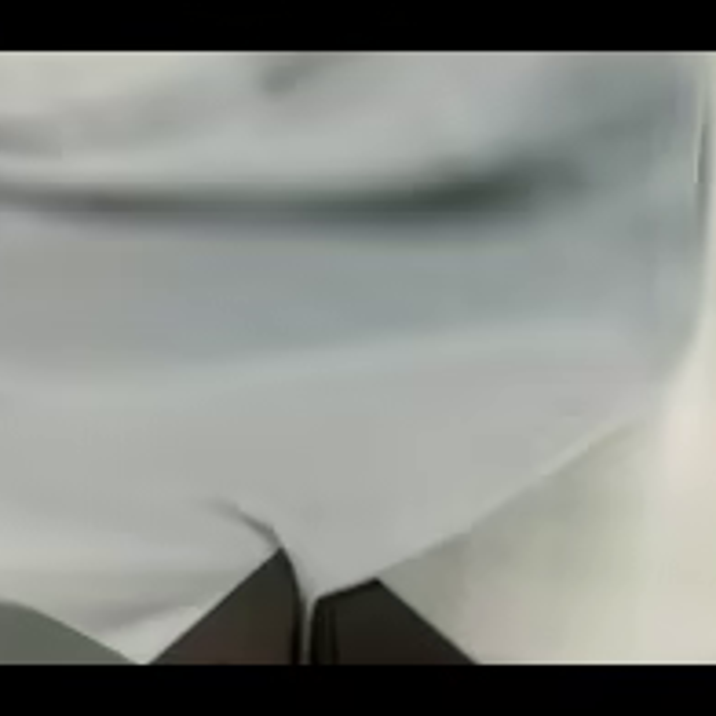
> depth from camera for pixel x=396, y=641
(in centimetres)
approx. 13.7cm
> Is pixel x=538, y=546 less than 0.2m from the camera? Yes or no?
no
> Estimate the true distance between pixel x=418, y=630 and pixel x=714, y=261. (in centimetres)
approx. 24.9cm
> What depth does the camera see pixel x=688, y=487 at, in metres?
approx. 0.342m
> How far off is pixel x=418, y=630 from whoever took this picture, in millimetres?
approx. 144mm
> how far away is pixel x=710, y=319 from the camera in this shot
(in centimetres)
approx. 34.0cm
